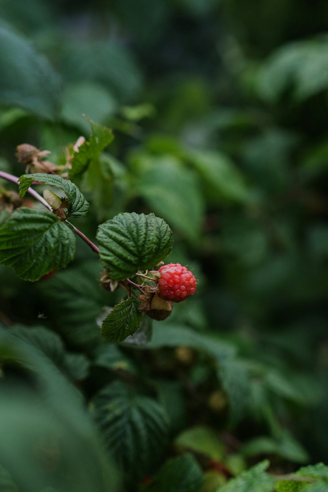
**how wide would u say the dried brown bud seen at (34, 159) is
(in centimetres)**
Roughly 1.2 centimeters.

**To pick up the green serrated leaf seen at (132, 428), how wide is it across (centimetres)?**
Just about 4.6 centimeters.

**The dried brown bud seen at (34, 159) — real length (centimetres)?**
around 1.9 centimeters

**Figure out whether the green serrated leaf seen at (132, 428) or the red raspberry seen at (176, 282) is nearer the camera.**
The red raspberry is the nearer one.

